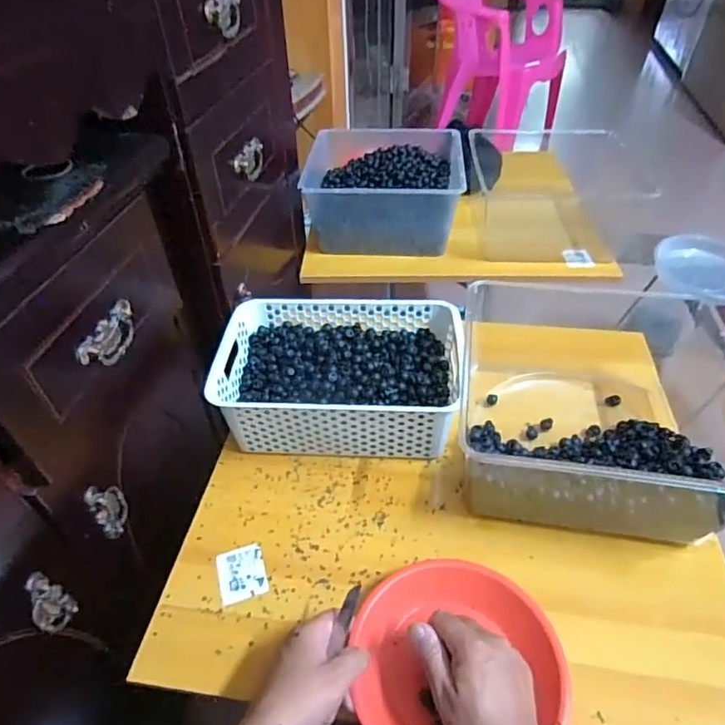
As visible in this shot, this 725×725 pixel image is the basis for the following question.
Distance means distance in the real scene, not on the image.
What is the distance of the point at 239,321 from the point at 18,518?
359mm

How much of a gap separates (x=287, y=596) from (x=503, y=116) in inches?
93.22

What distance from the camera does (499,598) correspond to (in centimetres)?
50.4

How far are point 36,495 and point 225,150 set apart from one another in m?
0.470

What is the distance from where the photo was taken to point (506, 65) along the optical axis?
7.568ft

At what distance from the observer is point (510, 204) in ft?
4.040

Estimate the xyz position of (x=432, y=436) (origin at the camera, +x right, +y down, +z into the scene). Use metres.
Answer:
(0.084, 0.089, 0.615)

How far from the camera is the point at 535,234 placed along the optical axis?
3.748ft

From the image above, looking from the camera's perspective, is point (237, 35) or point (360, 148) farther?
point (360, 148)

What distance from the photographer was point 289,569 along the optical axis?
0.556m

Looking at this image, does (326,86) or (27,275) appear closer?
(27,275)

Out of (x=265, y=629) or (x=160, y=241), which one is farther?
(x=160, y=241)

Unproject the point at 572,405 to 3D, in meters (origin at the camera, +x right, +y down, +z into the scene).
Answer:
(0.288, 0.060, 0.710)

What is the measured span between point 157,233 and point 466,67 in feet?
7.786

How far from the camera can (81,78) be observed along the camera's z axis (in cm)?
44.4

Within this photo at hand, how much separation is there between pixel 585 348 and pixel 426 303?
260 millimetres

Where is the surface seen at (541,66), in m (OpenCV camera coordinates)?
(0.838, -1.377, 2.498)

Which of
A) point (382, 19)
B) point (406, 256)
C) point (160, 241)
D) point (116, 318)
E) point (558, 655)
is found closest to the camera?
point (558, 655)

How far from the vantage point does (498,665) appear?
0.411 metres

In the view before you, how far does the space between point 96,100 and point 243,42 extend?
0.296 m

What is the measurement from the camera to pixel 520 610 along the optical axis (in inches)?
19.42

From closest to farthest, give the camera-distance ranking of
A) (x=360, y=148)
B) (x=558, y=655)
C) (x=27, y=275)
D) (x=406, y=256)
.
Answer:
1. (x=27, y=275)
2. (x=558, y=655)
3. (x=406, y=256)
4. (x=360, y=148)

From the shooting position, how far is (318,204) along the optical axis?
98.3cm
